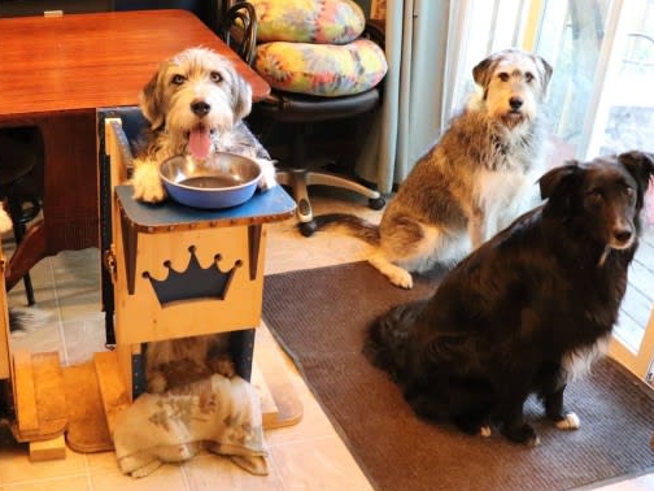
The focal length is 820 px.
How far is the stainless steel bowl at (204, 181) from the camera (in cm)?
208.8
